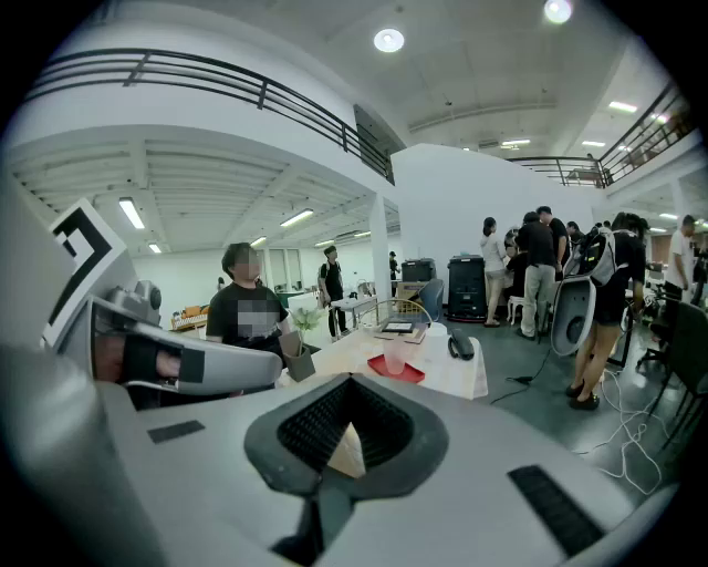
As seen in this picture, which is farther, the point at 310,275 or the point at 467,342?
the point at 310,275

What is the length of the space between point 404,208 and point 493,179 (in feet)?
5.87

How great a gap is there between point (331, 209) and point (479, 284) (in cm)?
337.9

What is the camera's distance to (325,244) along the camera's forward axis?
550.2cm

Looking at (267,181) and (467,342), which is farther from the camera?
(267,181)

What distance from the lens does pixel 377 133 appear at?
3.17 metres

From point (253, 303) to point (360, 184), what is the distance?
7.661 feet

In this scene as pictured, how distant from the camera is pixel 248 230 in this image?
3.88 m

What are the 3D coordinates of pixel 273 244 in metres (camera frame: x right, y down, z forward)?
(-2.620, -1.429, 5.042)

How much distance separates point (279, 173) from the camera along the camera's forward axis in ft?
6.66

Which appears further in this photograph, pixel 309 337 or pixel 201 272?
pixel 201 272

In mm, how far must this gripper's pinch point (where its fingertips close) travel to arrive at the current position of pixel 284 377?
589

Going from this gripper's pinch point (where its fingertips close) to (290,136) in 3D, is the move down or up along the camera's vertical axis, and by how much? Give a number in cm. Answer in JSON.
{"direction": "up", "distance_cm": 171.0}

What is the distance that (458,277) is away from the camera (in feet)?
7.65

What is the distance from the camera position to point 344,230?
198.66 inches

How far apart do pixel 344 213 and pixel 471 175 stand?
8.780 ft

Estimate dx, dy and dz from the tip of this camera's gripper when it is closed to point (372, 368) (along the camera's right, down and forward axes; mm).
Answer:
(72, 235, 457)

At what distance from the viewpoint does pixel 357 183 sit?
2318 mm

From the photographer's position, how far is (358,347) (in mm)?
737

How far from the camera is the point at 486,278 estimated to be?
219.0 centimetres

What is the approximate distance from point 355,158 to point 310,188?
0.92m

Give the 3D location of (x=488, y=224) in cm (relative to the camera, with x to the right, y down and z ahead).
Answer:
(196.6, -93.6, 197.5)

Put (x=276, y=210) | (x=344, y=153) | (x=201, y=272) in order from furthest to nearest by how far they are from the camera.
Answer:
(x=201, y=272), (x=276, y=210), (x=344, y=153)

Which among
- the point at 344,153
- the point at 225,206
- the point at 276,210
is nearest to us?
the point at 344,153

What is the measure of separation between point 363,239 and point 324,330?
10.243 feet

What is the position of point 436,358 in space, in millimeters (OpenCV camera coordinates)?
(293, 250, 536)

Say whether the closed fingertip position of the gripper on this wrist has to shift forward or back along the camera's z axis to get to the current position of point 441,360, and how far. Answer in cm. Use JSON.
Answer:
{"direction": "forward", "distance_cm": 42.6}
